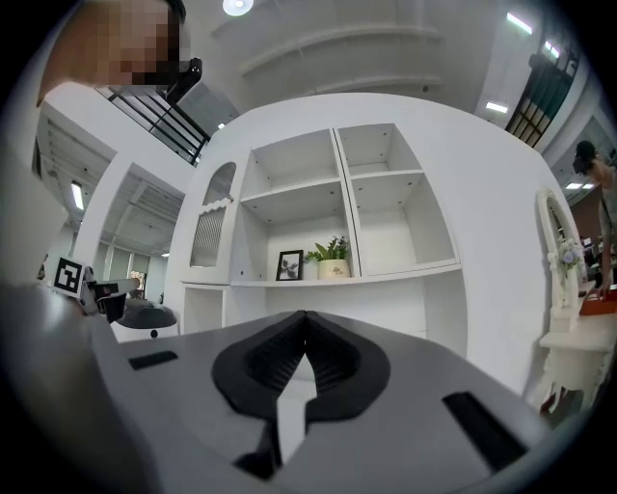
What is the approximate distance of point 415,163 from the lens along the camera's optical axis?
1.328ft

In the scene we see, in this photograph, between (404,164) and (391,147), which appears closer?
(404,164)

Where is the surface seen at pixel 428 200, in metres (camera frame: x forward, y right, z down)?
(0.382, 0.391, -0.136)

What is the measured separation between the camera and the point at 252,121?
4.822 ft

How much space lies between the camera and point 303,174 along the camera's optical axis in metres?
0.792

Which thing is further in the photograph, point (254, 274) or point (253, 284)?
point (254, 274)

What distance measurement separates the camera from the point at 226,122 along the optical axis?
319.0 centimetres

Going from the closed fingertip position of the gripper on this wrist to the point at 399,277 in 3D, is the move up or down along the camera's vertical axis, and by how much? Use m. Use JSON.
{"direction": "down", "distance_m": 0.034}

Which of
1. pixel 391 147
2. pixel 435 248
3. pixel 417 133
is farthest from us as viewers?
pixel 417 133

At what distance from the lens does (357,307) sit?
0.562 m

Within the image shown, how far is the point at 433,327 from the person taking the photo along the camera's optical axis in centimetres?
39.9

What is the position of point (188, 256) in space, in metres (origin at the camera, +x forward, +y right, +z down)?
(0.510, -0.501, 0.059)

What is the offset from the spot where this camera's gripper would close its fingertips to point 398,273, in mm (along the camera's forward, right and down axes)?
(214, 231, 24)

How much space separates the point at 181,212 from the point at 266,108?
170.2 centimetres

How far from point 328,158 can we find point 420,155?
548 millimetres

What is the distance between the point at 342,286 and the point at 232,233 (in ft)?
1.599

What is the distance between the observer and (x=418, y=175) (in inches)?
15.27

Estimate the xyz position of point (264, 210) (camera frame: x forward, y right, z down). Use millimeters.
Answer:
(599, -184, -134)

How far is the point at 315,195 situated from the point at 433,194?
0.392 m

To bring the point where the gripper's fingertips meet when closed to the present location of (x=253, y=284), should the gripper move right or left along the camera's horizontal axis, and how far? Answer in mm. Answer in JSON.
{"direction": "left", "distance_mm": 157}

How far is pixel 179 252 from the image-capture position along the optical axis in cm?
112.2

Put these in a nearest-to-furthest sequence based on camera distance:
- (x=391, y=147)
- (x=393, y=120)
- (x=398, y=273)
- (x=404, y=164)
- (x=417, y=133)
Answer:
(x=398, y=273)
(x=404, y=164)
(x=391, y=147)
(x=417, y=133)
(x=393, y=120)

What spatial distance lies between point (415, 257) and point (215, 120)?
5.183 meters

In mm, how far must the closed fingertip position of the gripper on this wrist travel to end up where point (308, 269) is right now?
514

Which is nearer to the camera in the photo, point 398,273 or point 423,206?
point 398,273

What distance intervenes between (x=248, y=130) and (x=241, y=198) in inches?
57.88

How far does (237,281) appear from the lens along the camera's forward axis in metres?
0.465
